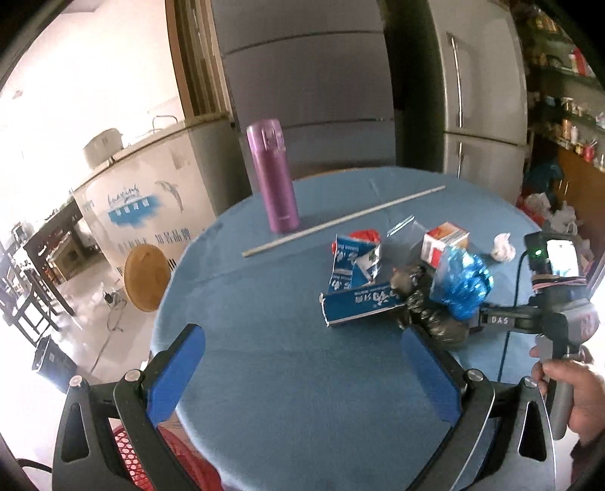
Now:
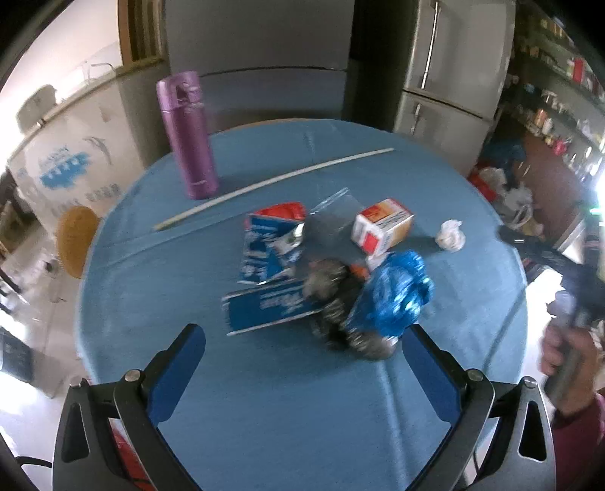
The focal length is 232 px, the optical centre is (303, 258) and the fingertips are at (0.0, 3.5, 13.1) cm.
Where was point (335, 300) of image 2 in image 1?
[416, 292]
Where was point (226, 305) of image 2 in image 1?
[323, 301]
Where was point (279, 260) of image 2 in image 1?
[362, 274]
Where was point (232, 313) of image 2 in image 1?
[329, 307]
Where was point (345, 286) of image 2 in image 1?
[422, 281]
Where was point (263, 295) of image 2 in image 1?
[356, 292]
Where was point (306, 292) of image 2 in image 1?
[391, 287]
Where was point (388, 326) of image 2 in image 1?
[461, 301]
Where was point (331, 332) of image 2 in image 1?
[414, 322]
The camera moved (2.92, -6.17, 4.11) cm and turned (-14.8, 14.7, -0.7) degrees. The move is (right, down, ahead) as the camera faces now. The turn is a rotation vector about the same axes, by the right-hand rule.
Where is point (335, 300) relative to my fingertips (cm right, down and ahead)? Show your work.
Same point in image 1: (416, 292)
Lens distortion: small
Without the rotation = (416, 292) rotated by (14.8, -14.7, 0.7) degrees = (349, 232)
Disparity in y = 232 - 300 = -68 px
Pixels from centre = 232 - 258 = -26 px
Depth = (focal length * move down - pixels from centre * move ahead) / disparity = (232 * (-6.17) - (-26) * 4.11) / (-68) = (-1431.44 - (-106.86)) / (-68) = -1324.58 / (-68) = 19.5 cm
Right of the camera = (x - centre x) * depth / focal length = (335 - 303) * 19.5 / 232 = 2.7 cm
Down from the camera = (y - centre y) * depth / focal length = (300 - 258) * 19.5 / 232 = 3.5 cm
From the fingertips = (right, down, depth) - fingertips = (2.7, 3.5, 19.5) - (0.0, 3.5, 13.1) = (2.7, 0.0, 6.4) cm
Is that point where the fingertips would close? no
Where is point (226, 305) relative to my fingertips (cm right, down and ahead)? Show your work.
Same point in image 1: (323, 301)
Lens distortion: small
Without the rotation = (323, 301) rotated by (14.8, -14.7, 0.7) degrees = (263, 240)
Disparity in y = 240 - 305 = -65 px
Pixels from centre = 240 - 258 = -18 px
Depth = (focal length * move down - pixels from centre * move ahead) / disparity = (232 * (-6.17) - (-18) * 4.11) / (-65) = (-1431.44 - (-73.98)) / (-65) = -1357.46 / (-65) = 20.9 cm
Right of the camera ≈ -7.3 cm
Down from the camera ≈ 4.5 cm
From the fingertips = (right, down, depth) - fingertips = (-7.3, 4.5, 20.9) - (0.0, 3.5, 13.1) = (-7.3, 1.0, 7.8) cm
Is that point where the fingertips would close? no
